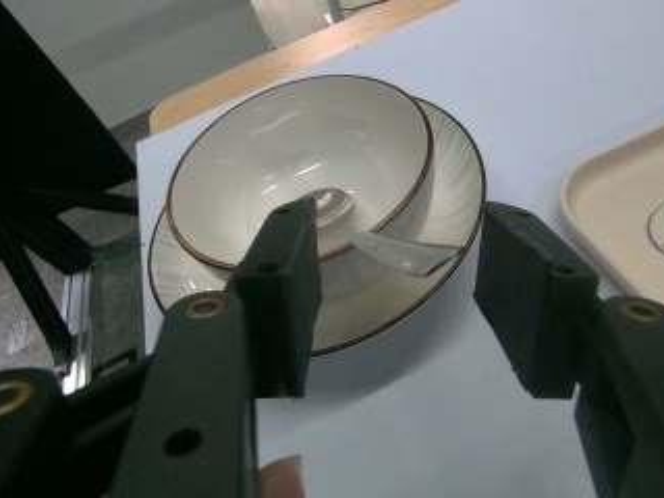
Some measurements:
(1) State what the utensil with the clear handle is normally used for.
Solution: It is normally used for scooping up food and eating it.
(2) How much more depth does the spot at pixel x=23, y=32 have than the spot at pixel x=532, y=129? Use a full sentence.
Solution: Relative to the spot at pixel x=532, y=129, the spot at pixel x=23, y=32 is further back by 72.1 cm.
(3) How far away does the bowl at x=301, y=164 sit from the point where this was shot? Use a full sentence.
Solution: The range from the camera to the bowl at x=301, y=164 is 23.0 cm.
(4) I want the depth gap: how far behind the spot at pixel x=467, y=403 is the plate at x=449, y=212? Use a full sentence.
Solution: The depth of the plate at x=449, y=212 exceeds that of the spot at pixel x=467, y=403 by 3.8 cm.
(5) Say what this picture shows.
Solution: A dark two-jawed gripper is held over a table with dishes and a spoon on it.
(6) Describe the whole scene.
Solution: A pale bowl with a brown rim sits tilted on a matching plate, with a spoon resting against it, on a light-coloured tabletop. Part of a beige tray is visible to the right, and the black jaws of a gripper reach in from the bottom. Behind the table are a wooden edge, a grey floor and some dark furniture or equipment.
